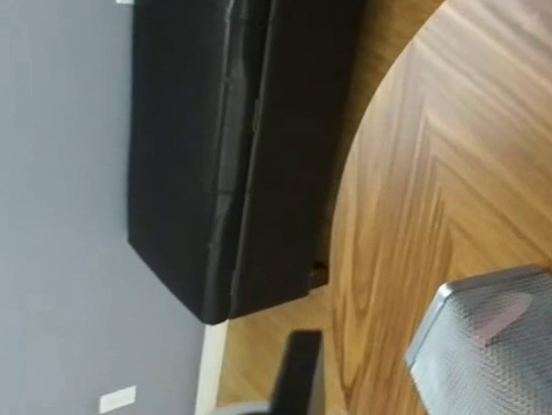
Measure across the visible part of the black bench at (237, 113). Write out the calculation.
Actual size ≈ 59.5 cm
Endpoints: (131, 109), (342, 118)
Size in pixels = √((342 - 131)² + (118 - 109)²) = 211 px
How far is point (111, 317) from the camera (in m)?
2.502
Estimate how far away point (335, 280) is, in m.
0.577
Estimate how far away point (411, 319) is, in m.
0.520
